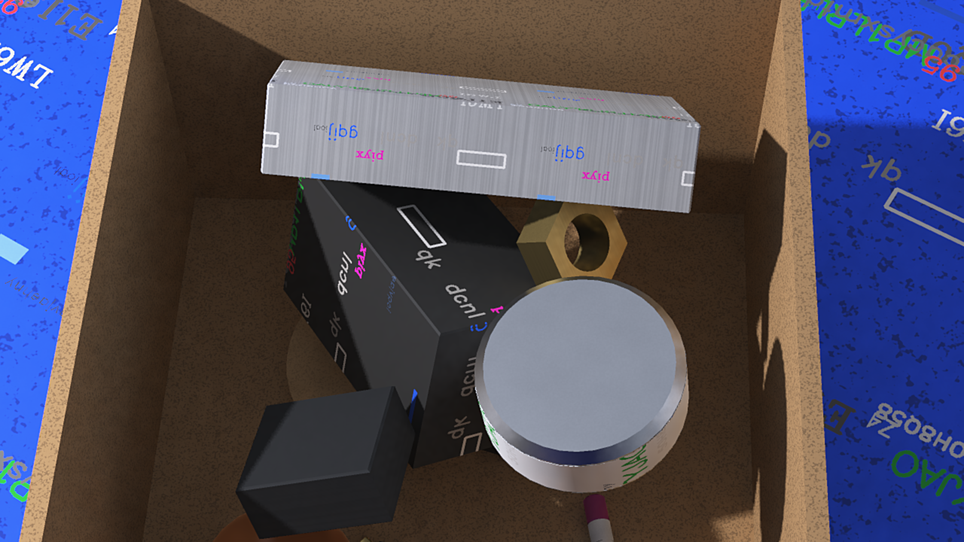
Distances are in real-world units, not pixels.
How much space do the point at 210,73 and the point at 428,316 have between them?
0.196m

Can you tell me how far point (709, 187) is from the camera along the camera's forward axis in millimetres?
987

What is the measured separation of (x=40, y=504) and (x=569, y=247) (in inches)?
13.75

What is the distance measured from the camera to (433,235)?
854mm

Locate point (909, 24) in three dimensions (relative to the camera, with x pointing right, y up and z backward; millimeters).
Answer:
(235, 135, -1076)

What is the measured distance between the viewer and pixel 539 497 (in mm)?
919

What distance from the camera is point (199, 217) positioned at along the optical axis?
1.009 meters

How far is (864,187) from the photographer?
1.017m

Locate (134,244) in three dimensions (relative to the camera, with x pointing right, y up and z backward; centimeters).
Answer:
(-15.5, 1.2, -87.2)

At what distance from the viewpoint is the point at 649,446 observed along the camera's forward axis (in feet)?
2.520

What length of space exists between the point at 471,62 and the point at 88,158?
0.240 meters

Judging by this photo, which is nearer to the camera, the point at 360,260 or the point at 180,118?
the point at 360,260

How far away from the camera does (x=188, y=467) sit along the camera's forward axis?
3.053ft

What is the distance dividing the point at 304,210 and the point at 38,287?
0.179m

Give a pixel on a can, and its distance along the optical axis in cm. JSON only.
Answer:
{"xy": [582, 384], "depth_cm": 77.5}

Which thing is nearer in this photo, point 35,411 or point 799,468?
point 799,468

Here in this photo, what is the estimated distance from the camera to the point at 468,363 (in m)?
0.822

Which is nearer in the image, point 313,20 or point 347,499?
point 347,499
